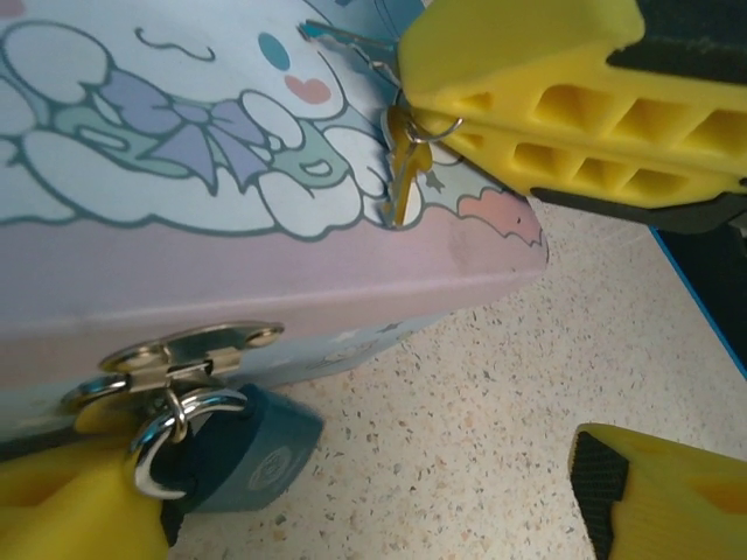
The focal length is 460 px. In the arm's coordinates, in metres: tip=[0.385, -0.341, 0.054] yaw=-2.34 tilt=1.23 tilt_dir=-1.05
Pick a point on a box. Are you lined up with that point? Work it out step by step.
Box: at (350, 274)
Spot straight below the gripper: (283, 483)
Error right in the image ≈ -0.030 m, after correcting for the viewing angle (in raw pixels, the point is right of the landing spot)
Error up in the image ≈ 0.010 m
Image right, in the arm's axes = (cos(yaw), sin(yaw)) = (cos(-2.34), sin(-2.34)) = (-0.696, -0.718)
Image up, in the arm's axes = (-sin(yaw), cos(yaw)) = (0.718, -0.696)
Move = error right · image right + error up · image up = -0.030 · (-0.696, -0.718) + 0.010 · (0.718, -0.696) = (0.028, 0.015) m
Goal = tip + move = (0.385, -0.341) + (0.028, 0.015) = (0.413, -0.326) m
Distance to move = √(0.028² + 0.015²) = 0.032 m
Lined up (within 0.02 m)? 0.032 ≥ 0.02, so no
